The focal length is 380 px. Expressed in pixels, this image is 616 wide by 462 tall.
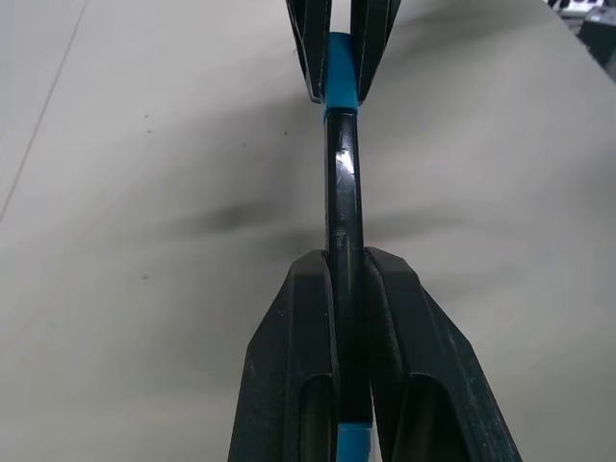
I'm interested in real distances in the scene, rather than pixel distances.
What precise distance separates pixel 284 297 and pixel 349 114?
0.206 feet

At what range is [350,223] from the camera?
3.76 inches

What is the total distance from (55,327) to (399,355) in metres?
0.199

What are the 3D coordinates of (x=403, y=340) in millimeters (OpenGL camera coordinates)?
(16, -18, -63)

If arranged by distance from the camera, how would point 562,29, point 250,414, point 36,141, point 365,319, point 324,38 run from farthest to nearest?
point 36,141 → point 562,29 → point 324,38 → point 365,319 → point 250,414

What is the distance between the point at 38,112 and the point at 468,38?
323 mm

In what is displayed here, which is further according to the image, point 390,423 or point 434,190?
point 434,190

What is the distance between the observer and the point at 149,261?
202 millimetres

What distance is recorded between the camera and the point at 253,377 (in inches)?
2.38

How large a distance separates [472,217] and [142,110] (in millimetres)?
232

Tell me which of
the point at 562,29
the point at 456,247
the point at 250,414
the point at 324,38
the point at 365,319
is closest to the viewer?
the point at 250,414

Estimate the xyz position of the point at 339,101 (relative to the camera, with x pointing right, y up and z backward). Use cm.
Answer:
(0.9, 3.9, -11.2)

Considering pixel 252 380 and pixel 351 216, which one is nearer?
pixel 252 380

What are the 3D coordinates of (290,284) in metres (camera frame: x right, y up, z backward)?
(-0.004, -0.011, -0.077)

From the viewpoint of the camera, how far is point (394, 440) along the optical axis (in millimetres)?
65

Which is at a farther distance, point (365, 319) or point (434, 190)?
point (434, 190)

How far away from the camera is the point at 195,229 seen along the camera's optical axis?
0.205 meters

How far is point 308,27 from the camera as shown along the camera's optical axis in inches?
4.25

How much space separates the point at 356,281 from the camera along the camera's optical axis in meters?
0.088

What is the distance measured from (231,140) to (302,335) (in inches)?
7.53

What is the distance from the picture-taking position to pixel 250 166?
8.65 inches

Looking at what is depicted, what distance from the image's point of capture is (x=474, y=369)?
0.061m

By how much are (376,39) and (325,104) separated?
0.94 inches
